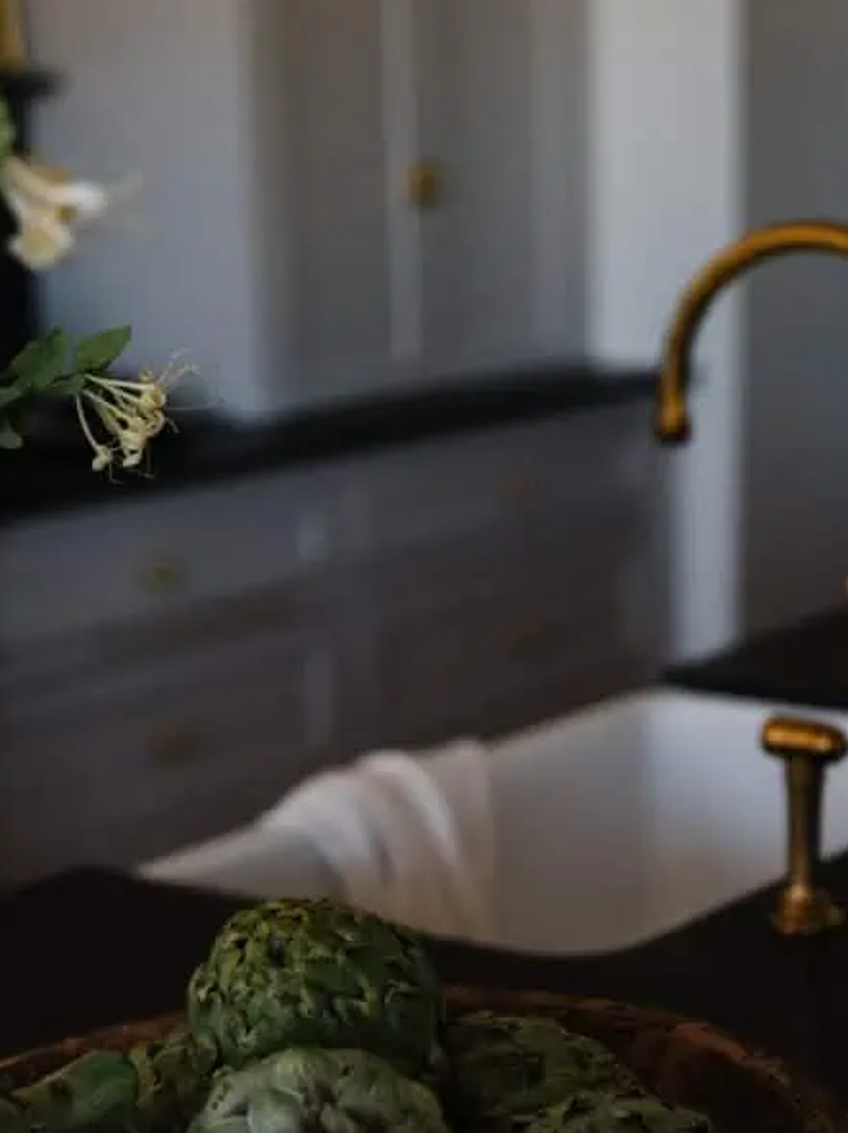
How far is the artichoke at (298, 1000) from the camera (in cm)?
76.3
